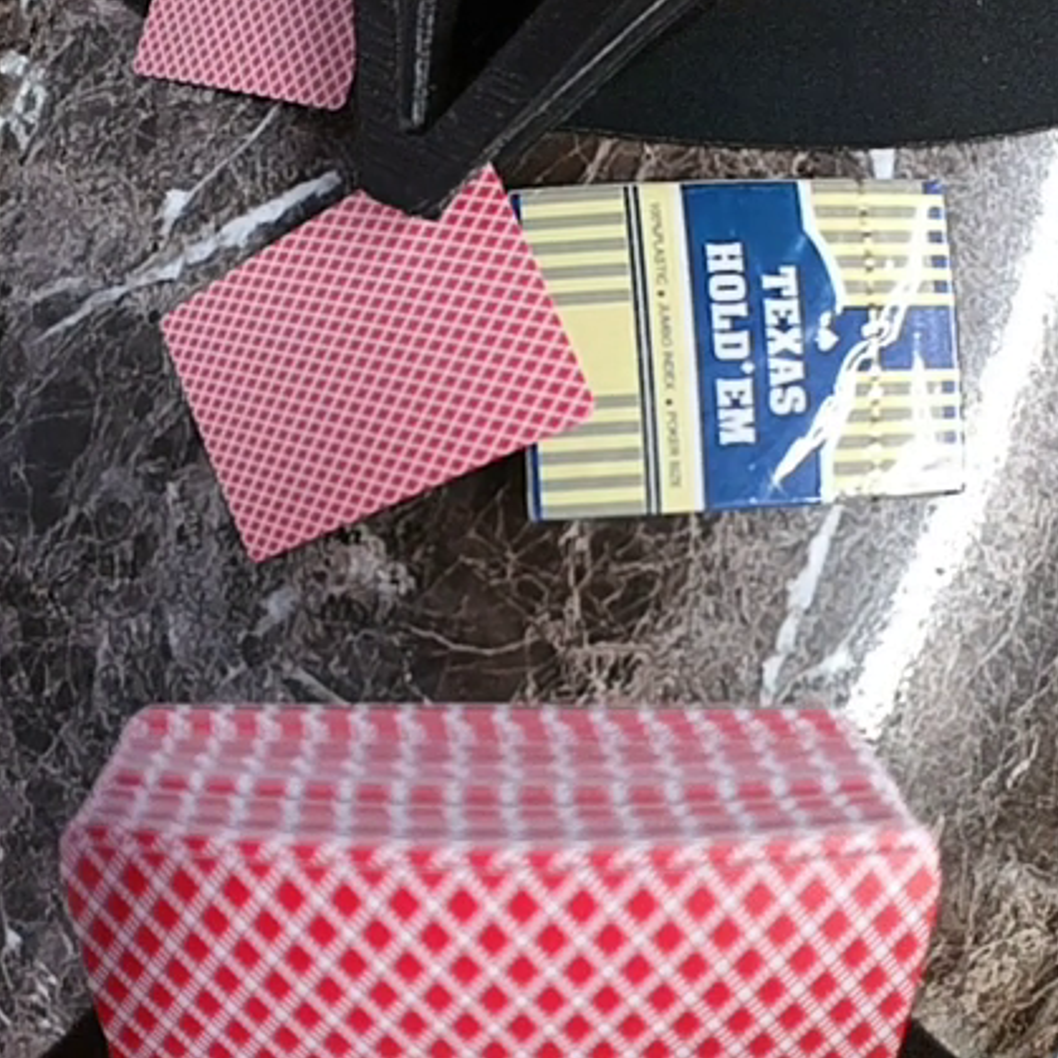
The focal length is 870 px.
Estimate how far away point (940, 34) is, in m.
0.162
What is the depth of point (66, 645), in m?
0.207
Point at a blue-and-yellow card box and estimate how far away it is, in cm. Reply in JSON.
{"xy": [763, 337], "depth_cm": 15.9}
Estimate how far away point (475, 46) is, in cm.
15.8
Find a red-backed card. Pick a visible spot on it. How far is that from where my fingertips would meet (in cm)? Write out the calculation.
Where the fingertips would meet: at (491, 964), depth ~ 9.2 cm
Red-backed card: at (387, 352), depth ~ 17.3 cm
Forward = object depth - fingertip depth = 17.3 - 9.2 = 8.1 cm
Right of the fingertips ~ -1.9 cm
Down from the fingertips ~ -8.5 cm
Total distance = sqrt(forward**2 + right**2 + down**2) = sqrt(8.1**2 + (-1.9)**2 + (-8.5)**2) = 11.9 cm
